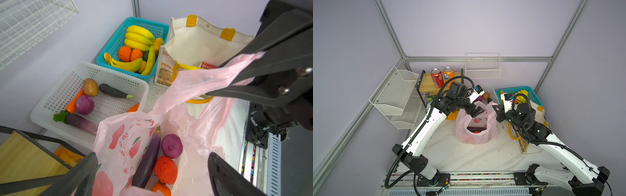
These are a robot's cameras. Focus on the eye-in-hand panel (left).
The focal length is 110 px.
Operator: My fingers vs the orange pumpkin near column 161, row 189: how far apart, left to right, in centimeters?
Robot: 2.4 centimeters to the right to line up with the orange pumpkin near column 161, row 189.
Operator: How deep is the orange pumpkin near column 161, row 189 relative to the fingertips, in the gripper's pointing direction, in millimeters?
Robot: Roughly 110 millimeters.
